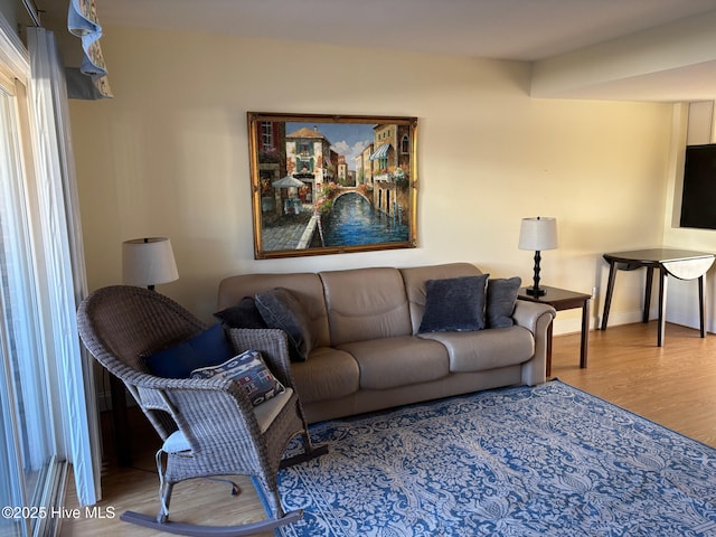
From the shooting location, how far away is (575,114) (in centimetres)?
473

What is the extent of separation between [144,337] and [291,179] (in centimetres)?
165

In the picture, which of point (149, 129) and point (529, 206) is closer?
point (149, 129)

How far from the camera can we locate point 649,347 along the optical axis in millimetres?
4594

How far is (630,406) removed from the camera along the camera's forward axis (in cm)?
340

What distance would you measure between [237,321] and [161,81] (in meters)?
1.65

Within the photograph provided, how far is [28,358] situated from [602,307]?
4.86m

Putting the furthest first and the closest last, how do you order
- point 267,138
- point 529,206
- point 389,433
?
point 529,206
point 267,138
point 389,433

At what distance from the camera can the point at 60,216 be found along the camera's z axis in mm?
2275

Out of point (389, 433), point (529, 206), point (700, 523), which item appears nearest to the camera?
point (700, 523)

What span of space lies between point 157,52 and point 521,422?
10.6 ft

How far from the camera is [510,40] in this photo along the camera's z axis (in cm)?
369

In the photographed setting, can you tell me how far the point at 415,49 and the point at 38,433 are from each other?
3432 millimetres

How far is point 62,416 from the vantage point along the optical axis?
273 centimetres

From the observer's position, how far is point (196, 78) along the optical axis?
3455 mm

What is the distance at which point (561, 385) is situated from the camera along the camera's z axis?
371cm

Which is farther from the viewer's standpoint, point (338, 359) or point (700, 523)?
point (338, 359)

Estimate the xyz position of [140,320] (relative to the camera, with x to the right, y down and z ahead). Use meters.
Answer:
(-1.07, 0.26, 2.57)

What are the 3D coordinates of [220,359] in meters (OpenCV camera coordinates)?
(-0.69, 0.46, 2.62)

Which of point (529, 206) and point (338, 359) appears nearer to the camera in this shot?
point (338, 359)

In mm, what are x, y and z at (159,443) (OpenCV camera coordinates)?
(-1145, 1009, 3020)

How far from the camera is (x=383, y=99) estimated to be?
13.1 feet

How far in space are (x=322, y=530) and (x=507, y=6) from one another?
284cm
